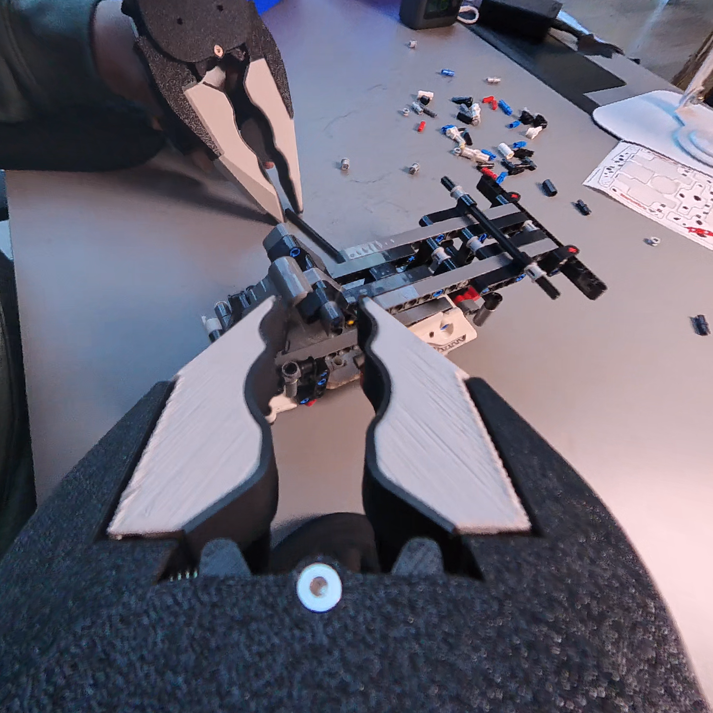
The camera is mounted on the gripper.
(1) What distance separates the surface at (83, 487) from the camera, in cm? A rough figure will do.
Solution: 7 cm
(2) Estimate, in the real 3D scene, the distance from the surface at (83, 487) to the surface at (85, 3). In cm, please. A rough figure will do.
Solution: 34 cm
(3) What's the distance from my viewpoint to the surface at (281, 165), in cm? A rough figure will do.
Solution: 28 cm
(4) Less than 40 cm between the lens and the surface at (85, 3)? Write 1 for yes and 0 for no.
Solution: 1
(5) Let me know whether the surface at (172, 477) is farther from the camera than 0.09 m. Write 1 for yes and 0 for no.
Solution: 0
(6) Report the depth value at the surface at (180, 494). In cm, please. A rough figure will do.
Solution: 7 cm
